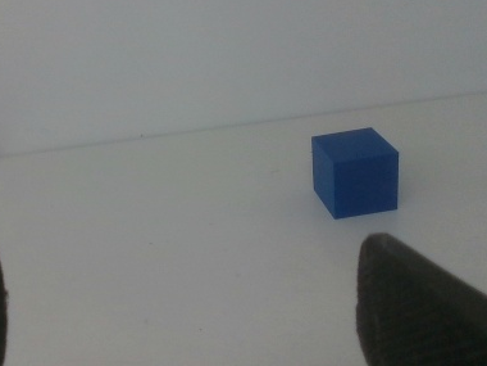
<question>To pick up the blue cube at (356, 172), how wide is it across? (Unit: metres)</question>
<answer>Somewhere near 0.065 metres.</answer>
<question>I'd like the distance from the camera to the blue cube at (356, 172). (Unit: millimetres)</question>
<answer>Somewhere near 424 millimetres.</answer>
